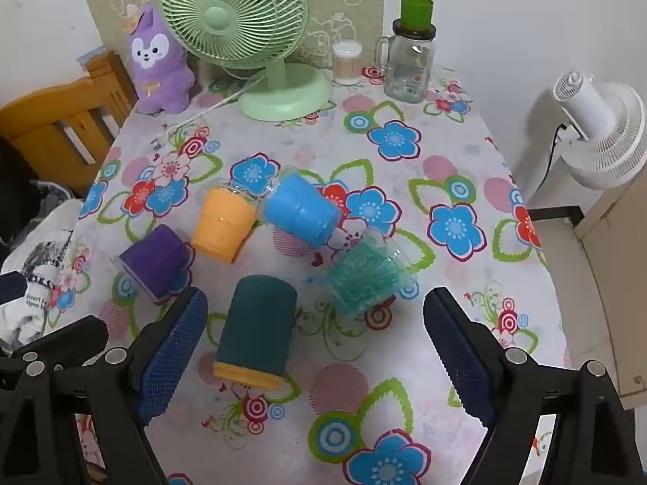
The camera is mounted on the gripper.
Prompt: Which side of the purple cup at <157, 261>, left or right in the camera view, faces away from the blue cup at <300, 208>? Return JSON.
Response: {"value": "left"}

Prompt: If I nudge the purple cup at <157, 261> closer to the blue cup at <300, 208>, which way does it travel in the photo, left or right? Return JSON.
Response: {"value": "right"}

